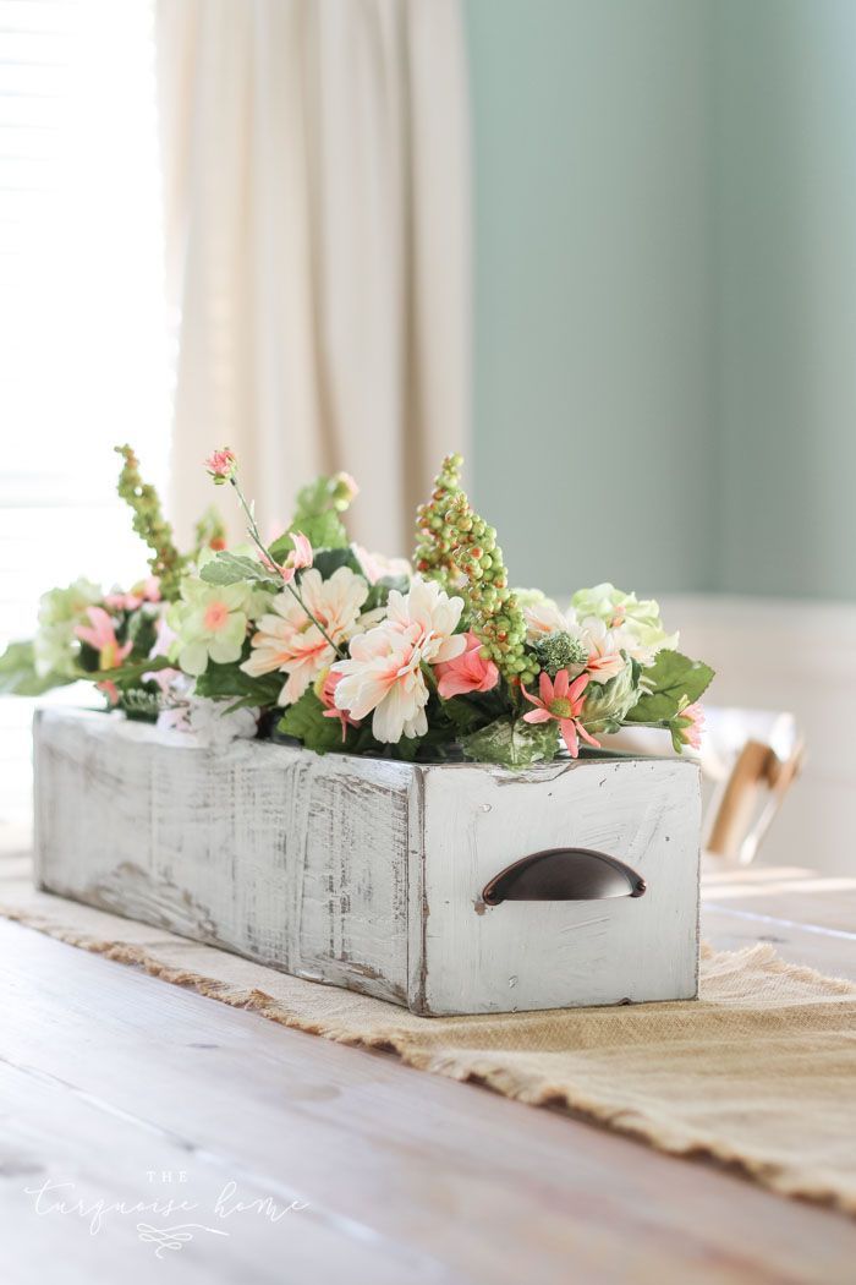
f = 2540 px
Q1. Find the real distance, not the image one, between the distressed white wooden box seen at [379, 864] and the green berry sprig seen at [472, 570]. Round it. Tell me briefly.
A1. About 0.2 metres, straight-line.

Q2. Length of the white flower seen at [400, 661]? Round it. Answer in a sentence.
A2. That's around 0.1 metres.

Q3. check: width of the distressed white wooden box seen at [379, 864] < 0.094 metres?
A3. No

